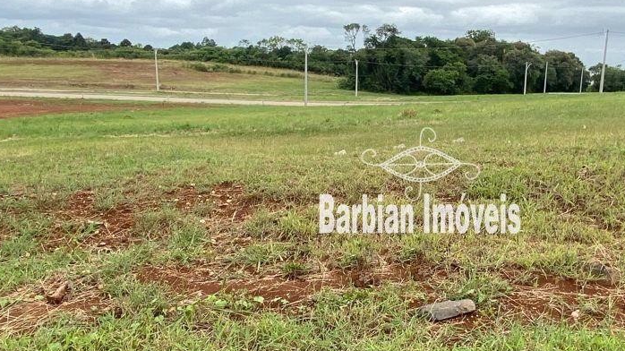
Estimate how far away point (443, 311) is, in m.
2.85
